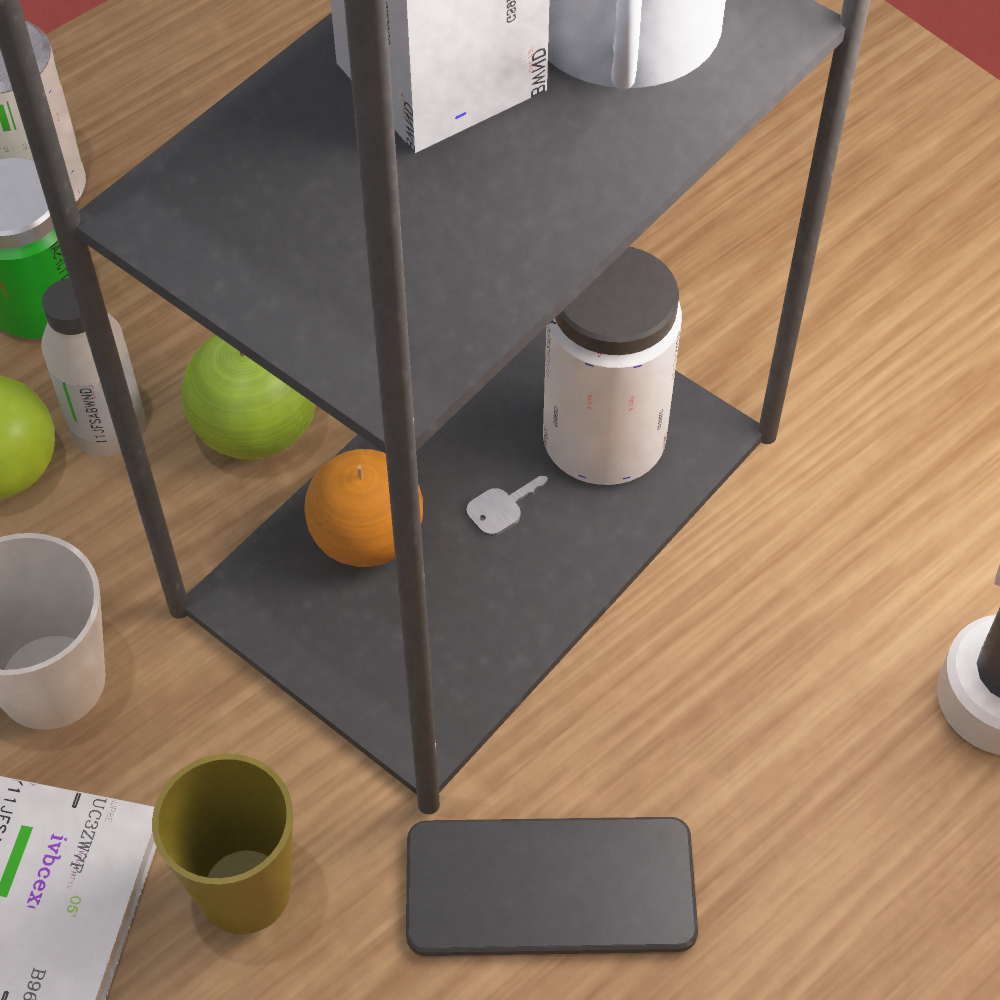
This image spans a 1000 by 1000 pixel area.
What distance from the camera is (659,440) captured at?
1064 millimetres

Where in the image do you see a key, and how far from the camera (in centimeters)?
(500, 508), 106.8 centimeters

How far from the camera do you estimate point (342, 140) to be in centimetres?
79.7

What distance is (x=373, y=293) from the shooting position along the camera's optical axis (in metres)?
0.622

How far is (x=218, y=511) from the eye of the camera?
108.0 centimetres

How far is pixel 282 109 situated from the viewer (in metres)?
0.808

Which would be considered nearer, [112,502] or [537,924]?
[537,924]

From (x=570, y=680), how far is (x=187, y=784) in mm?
230

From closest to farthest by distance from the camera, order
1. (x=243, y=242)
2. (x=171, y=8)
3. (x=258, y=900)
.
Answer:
(x=243, y=242)
(x=258, y=900)
(x=171, y=8)

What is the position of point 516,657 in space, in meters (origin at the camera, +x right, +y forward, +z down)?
(0.009, 1.018, 0.087)

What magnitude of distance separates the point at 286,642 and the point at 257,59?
469 millimetres

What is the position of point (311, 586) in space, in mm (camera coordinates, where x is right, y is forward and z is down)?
(-106, 1043, 49)

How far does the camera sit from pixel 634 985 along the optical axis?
0.925 metres

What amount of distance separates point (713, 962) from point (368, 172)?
513 mm

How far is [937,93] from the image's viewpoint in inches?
49.91

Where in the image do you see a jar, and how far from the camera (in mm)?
(613, 372), 984 mm

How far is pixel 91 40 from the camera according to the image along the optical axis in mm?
1297

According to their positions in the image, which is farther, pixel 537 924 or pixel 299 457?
pixel 299 457

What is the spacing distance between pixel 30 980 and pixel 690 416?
0.491 m
